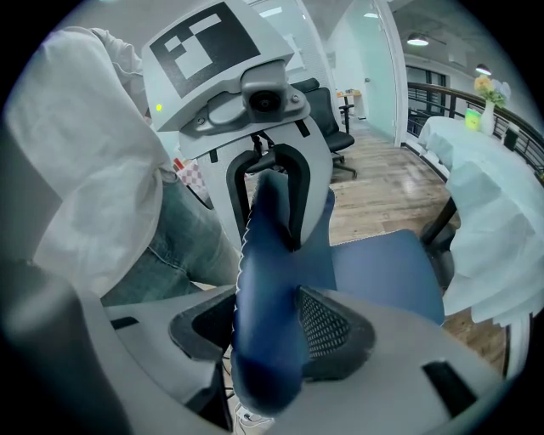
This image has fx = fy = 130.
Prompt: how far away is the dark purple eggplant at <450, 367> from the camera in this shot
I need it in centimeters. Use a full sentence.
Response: There isn't a dark purple eggplant in this view.

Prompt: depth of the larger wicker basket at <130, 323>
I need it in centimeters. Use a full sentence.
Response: I can't answer that: there isn't a larger wicker basket in the photo.

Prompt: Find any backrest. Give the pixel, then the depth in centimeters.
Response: <276, 238>, 11.4 centimeters

